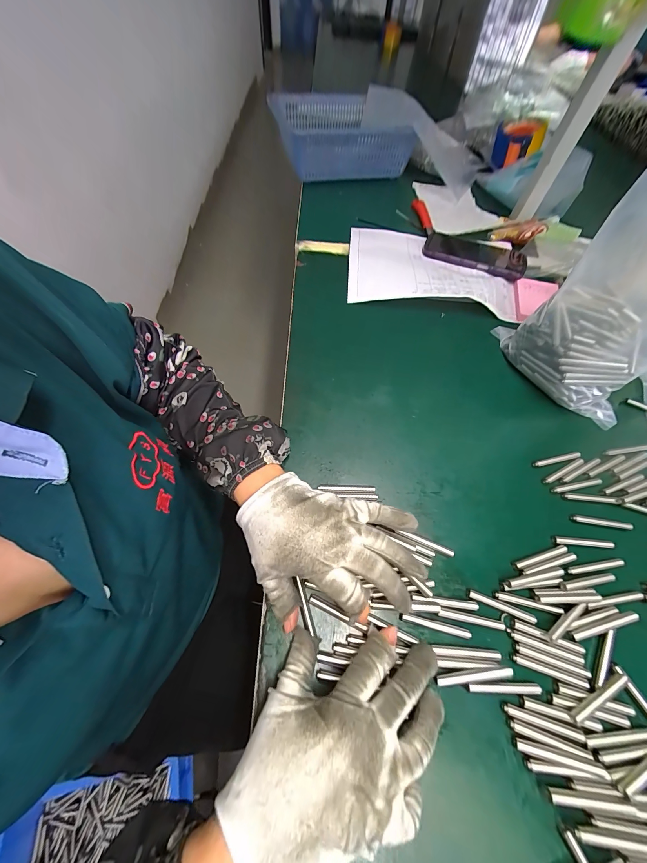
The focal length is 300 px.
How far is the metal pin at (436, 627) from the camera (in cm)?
25.3
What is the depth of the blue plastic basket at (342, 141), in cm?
68.2
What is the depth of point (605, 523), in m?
0.303
